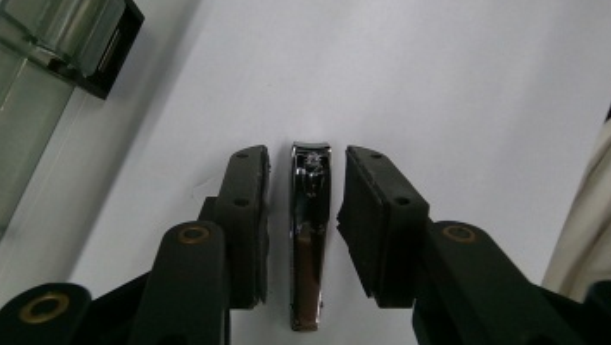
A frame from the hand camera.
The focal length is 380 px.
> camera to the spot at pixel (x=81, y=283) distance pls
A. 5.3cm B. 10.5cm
B
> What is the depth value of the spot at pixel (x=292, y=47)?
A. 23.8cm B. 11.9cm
B
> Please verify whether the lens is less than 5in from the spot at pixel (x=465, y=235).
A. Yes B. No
A
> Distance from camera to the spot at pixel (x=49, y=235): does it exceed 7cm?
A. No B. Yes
B
